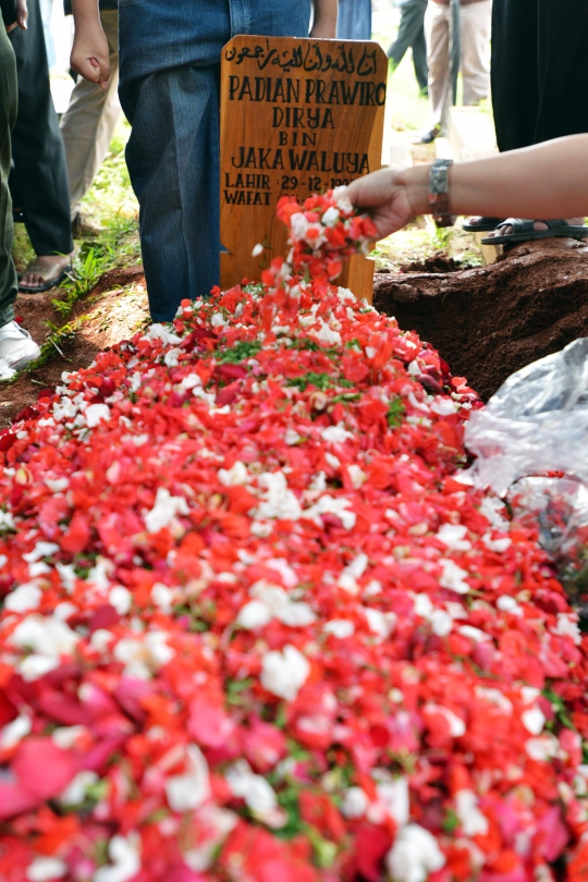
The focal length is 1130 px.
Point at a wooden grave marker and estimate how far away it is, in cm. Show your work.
Pixel: (294, 138)
Endpoints: (255, 280), (322, 40)
Span in pixels = sqrt((322 - 255)^2 + (280 - 40)^2) = 249 px
Real span ≈ 40.1 cm
Distance from the camera = focal length * real span / span in pixels = 1130 * 40.1 / 249 = 182.0 cm
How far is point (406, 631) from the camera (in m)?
1.186
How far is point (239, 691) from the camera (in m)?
1.109
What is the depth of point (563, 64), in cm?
215.0
